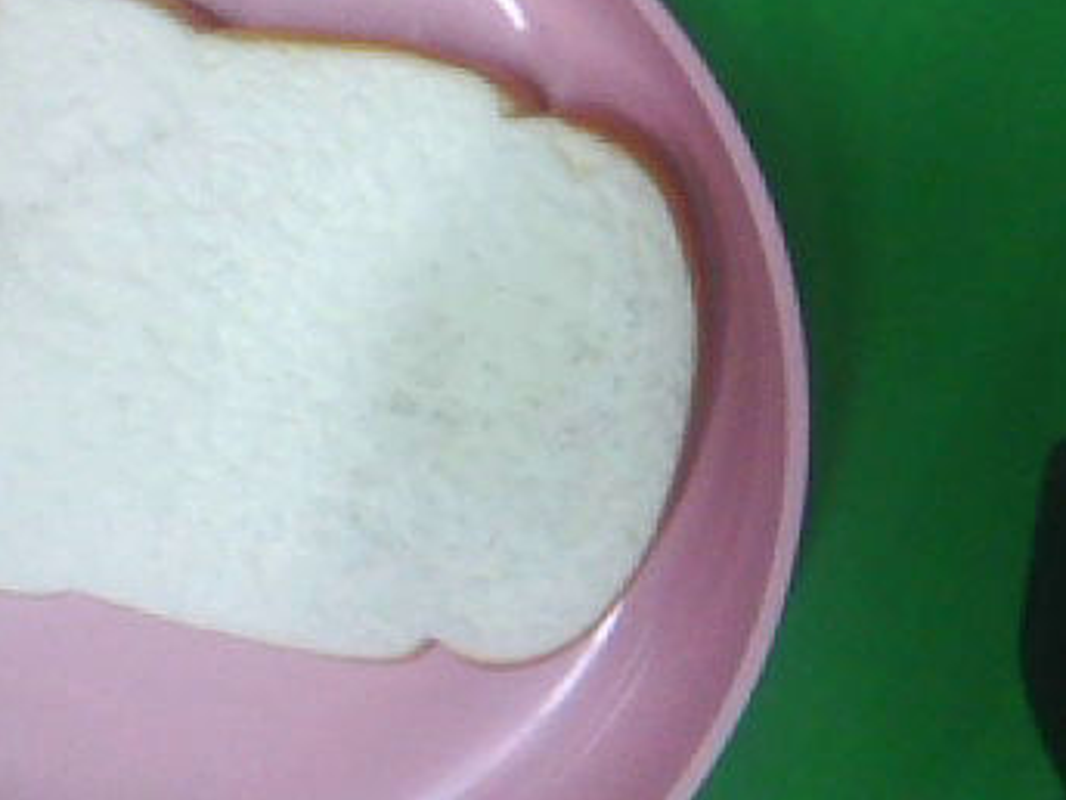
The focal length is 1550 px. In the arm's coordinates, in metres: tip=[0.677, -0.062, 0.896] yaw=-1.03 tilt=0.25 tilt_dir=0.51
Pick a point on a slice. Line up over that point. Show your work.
Slice: at (302, 342)
Going straight down, the gripper lands at: (415, 281)
Offset right in the image ≈ -0.018 m
Offset up in the image ≈ -0.010 m
Image right, in the arm's axes = (cos(yaw), sin(yaw)) = (cos(-1.03), sin(-1.03)) = (0.515, -0.857)
Image up, in the arm's axes = (-sin(yaw), cos(yaw)) = (0.857, 0.515)
Move = offset right × image right + offset up × image up = -0.018 × (0.515, -0.857) + (-0.010) × (0.857, 0.515) = (-0.018, 0.010) m
Goal = tip + move = (0.677, -0.062) + (-0.018, 0.010) = (0.659, -0.052) m
Distance to move = √((-0.018)² + 0.010²) = 0.021 m
Lined up already (within 0.02 m)? 0.021 ≥ 0.02, so no
